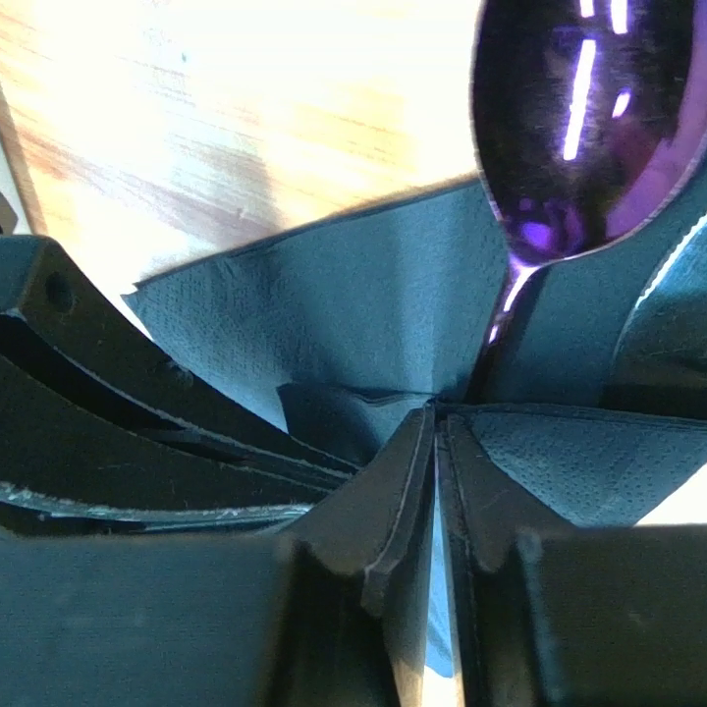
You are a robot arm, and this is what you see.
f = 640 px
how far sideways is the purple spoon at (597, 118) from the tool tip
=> Something like 2.4 cm to the right.
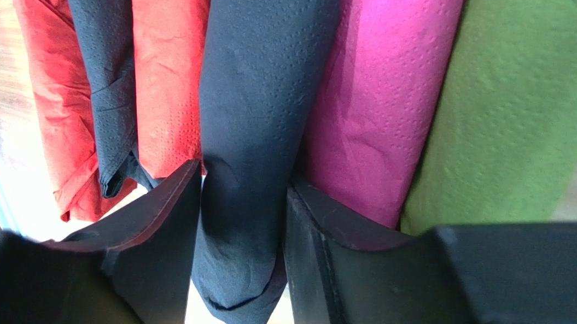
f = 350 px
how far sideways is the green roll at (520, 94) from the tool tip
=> Something like 6.0 cm to the right.
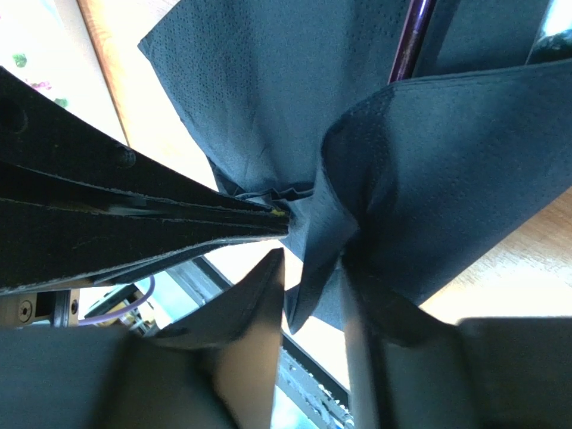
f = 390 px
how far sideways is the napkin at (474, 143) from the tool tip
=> Something like 3.6 cm to the right.
